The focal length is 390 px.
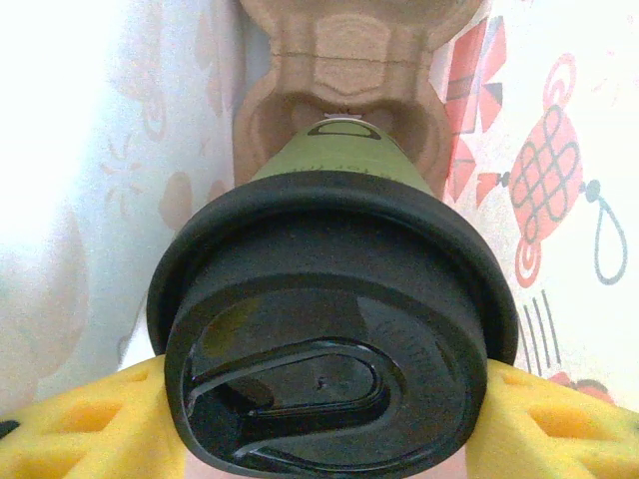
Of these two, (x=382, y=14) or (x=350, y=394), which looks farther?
(x=382, y=14)

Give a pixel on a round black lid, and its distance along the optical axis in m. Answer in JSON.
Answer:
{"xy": [328, 298], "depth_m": 0.068}

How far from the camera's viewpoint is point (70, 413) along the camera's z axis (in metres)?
0.071

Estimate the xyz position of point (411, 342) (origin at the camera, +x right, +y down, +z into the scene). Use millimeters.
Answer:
(17, 19, 71)

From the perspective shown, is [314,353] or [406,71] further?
[406,71]

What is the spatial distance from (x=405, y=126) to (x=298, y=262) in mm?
149

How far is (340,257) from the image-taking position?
6.6 cm

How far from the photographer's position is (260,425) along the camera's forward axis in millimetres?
88

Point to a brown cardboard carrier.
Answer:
[338, 69]

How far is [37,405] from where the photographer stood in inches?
2.69

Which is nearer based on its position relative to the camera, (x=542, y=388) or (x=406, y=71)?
(x=542, y=388)

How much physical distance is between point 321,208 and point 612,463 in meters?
0.059

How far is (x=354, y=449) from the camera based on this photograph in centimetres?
8.7

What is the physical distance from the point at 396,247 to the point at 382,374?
0.025 metres

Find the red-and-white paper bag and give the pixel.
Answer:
[560,180]

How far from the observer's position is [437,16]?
0.535ft

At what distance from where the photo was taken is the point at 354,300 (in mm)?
67

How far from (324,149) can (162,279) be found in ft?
0.175

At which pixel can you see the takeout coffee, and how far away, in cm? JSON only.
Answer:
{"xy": [334, 160], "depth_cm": 9.3}

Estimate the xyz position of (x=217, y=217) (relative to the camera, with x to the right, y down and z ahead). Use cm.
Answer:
(-1.9, -0.4, 7.3)

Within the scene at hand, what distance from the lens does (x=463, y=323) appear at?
0.069m
